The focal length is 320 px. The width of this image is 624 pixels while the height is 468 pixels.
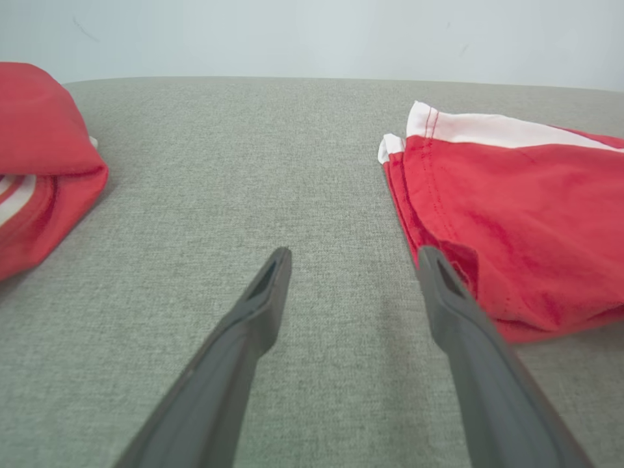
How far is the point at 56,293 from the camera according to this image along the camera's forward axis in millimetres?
160

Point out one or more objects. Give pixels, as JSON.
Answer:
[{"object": "garment", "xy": [572, 227]}]

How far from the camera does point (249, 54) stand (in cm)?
53.9

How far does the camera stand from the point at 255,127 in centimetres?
26.4

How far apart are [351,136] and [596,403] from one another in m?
0.219

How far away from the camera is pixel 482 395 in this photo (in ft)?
0.195

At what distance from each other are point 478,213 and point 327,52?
1.550ft

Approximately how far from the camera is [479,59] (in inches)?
20.37

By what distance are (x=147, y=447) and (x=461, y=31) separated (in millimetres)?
636

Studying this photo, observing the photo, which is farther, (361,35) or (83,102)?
(361,35)

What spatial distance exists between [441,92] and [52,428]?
0.379m

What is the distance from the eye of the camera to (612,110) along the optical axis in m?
0.288

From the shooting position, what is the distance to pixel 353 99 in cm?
30.9

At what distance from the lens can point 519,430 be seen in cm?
5.1

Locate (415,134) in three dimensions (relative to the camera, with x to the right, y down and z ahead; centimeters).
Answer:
(6.9, -6.6, 20.5)

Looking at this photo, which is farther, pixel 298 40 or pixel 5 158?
pixel 298 40

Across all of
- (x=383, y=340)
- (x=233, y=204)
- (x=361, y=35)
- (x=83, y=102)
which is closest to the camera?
(x=383, y=340)

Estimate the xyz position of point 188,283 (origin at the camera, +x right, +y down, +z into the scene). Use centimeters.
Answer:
(-5.9, 2.4, 15.9)
